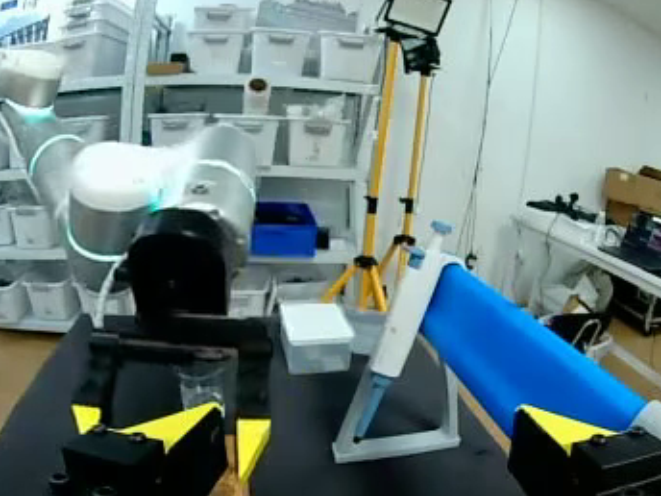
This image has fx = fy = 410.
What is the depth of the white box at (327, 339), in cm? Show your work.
True span ≈ 10.7 cm
Edges: (283, 339), (352, 339)
Span in the image = 352 − 283 = 69 px
Distance from the camera = focal length × true span ÷ span in the image = 410 × 10.7 ÷ 69 = 63.6 cm
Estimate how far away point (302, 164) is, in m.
1.82
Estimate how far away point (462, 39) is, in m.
2.29
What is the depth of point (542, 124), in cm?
262.7
